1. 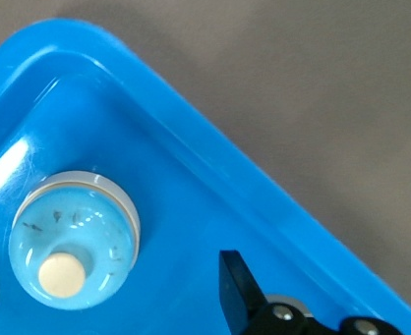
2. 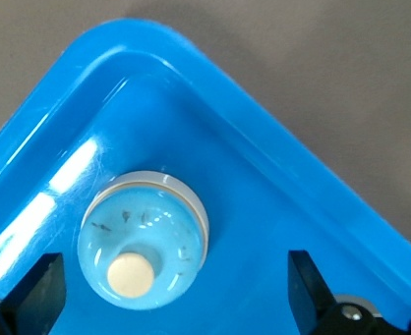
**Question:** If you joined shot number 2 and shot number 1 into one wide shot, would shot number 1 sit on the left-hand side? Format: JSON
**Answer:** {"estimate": "no"}

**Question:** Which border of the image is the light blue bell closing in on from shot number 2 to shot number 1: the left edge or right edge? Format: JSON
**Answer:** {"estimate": "left edge"}

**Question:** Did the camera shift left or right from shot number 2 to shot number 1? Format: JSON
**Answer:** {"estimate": "right"}

